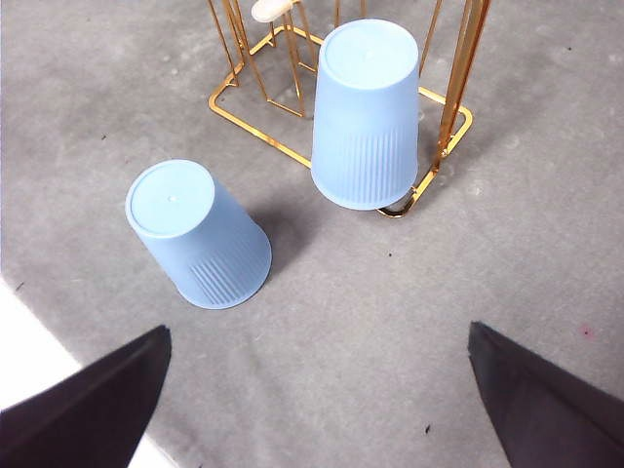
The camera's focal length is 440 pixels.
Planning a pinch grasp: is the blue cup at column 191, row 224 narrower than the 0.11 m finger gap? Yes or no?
yes
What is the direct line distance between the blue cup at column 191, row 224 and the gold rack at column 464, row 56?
0.195 m
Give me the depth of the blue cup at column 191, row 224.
0.260 m
